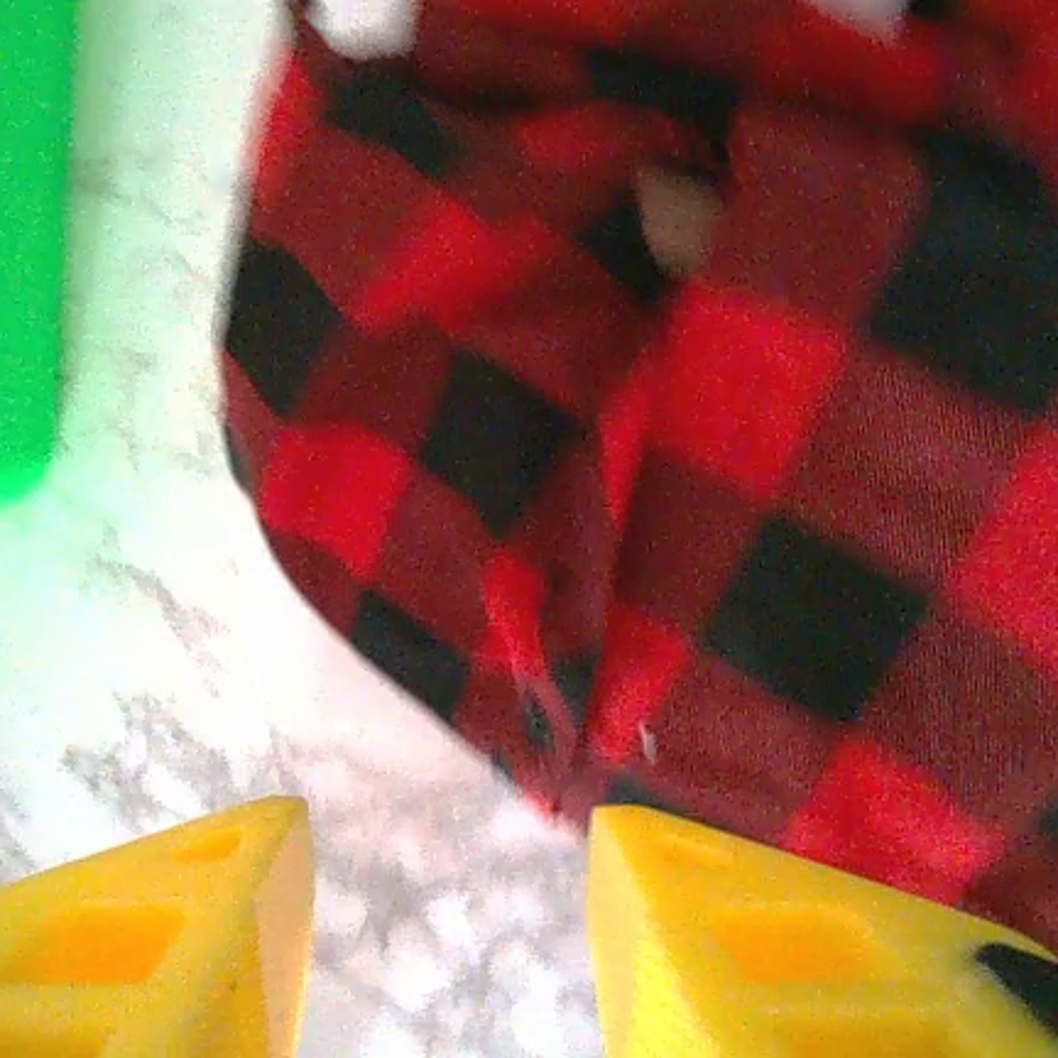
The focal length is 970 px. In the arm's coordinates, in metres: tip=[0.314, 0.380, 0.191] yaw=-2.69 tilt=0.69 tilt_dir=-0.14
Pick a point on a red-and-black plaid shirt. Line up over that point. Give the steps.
Red-and-black plaid shirt: at (819, 544)
Spot straight below the gripper: (827, 607)
Gap right in the picture ≈ -0.002 m
Gap up in the picture ≈ 0.013 m
Picture right, in the arm's axes = (cos(yaw), sin(yaw)) = (cos(-2.69), sin(-2.69)) = (-0.900, -0.436)
Picture up, in the arm's axes = (-sin(yaw), cos(yaw)) = (0.436, -0.900)
Move = gap right · picture right + gap up · picture up = -0.002 · (-0.900, -0.436) + 0.013 · (0.436, -0.900) = (0.007, -0.011) m
Target = tip + move = (0.314, 0.380) + (0.007, -0.011) = (0.321, 0.369) m
Distance to move = √(0.007² + (-0.011)²) = 0.013 m
Already lined up (within 0.02 m)? 0.013 < 0.02, so yes
